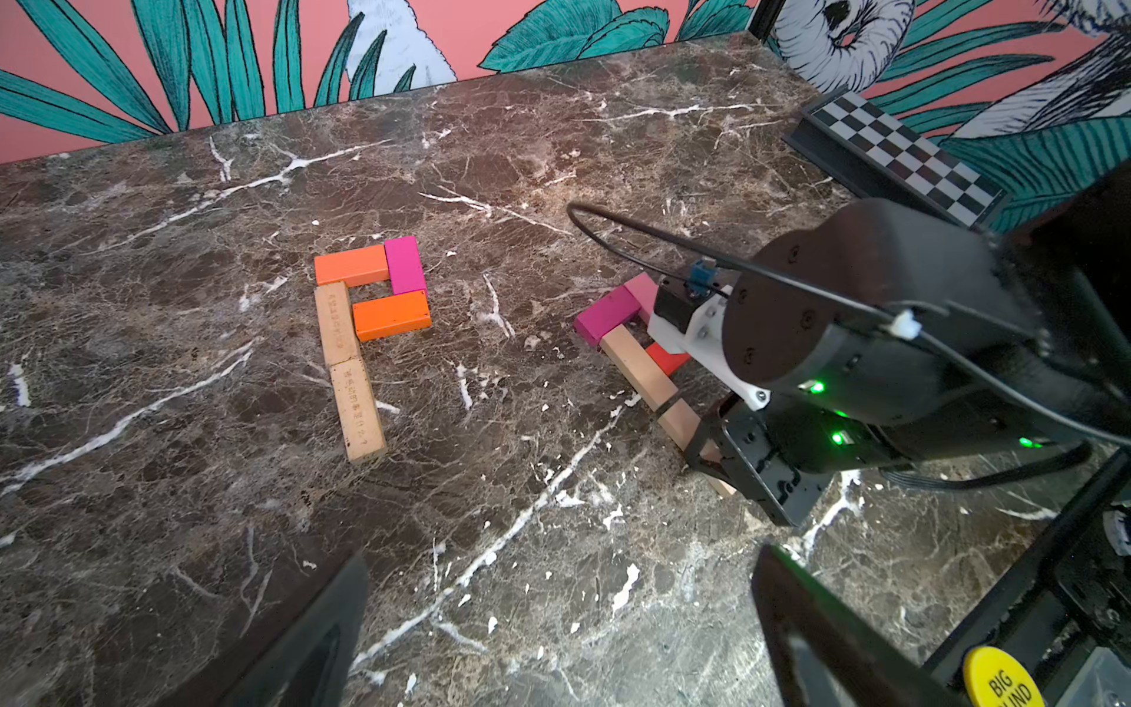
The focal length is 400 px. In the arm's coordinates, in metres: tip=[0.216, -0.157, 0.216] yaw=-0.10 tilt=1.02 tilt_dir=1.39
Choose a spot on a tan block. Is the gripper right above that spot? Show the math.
Tan block: pixel (363, 433)
Where the gripper would land: (519, 589)
Error right in the picture ≈ -0.120 m
Error up in the picture ≈ 0.092 m
Picture right, in the arm's axes = (cos(yaw), sin(yaw)) = (cos(-0.10), sin(-0.10)) = (0.995, -0.100)
Picture up, in the arm's axes = (-sin(yaw), cos(yaw)) = (0.100, 0.995)
Move = error right * picture right + error up * picture up = -0.120 * (0.995, -0.100) + 0.092 * (0.100, 0.995) = (-0.110, 0.104) m
Goal = tip + move = (0.216, -0.157) + (-0.110, 0.104) = (0.106, -0.053) m
Length of the move = sqrt((-0.110)^2 + 0.104^2) = 0.151 m
Lined up (within 0.02 m)? 0.151 >= 0.02, so no
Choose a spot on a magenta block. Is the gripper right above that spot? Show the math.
Magenta block: pixel (402, 254)
Where the gripper would land: (519, 589)
Error right in the picture ≈ -0.121 m
Error up in the picture ≈ 0.252 m
Picture right, in the arm's axes = (cos(yaw), sin(yaw)) = (cos(-0.10), sin(-0.10)) = (0.995, -0.100)
Picture up, in the arm's axes = (-sin(yaw), cos(yaw)) = (0.100, 0.995)
Move = error right * picture right + error up * picture up = -0.121 * (0.995, -0.100) + 0.252 * (0.100, 0.995) = (-0.095, 0.263) m
Goal = tip + move = (0.216, -0.157) + (-0.095, 0.263) = (0.121, 0.106) m
Length of the move = sqrt((-0.095)^2 + 0.263^2) = 0.280 m
Lined up (within 0.02 m)? 0.280 >= 0.02, so no
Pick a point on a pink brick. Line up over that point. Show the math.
Pink brick: pixel (642, 286)
Where the gripper would land: (519, 589)
Error right in the picture ≈ 0.108 m
Error up in the picture ≈ 0.239 m
Picture right, in the arm's axes = (cos(yaw), sin(yaw)) = (cos(-0.10), sin(-0.10)) = (0.995, -0.100)
Picture up, in the arm's axes = (-sin(yaw), cos(yaw)) = (0.100, 0.995)
Move = error right * picture right + error up * picture up = 0.108 * (0.995, -0.100) + 0.239 * (0.100, 0.995) = (0.131, 0.227) m
Goal = tip + move = (0.216, -0.157) + (0.131, 0.227) = (0.347, 0.070) m
Length of the move = sqrt(0.131^2 + 0.227^2) = 0.262 m
Lined up to begin with (within 0.02 m)? 0.262 >= 0.02, so no
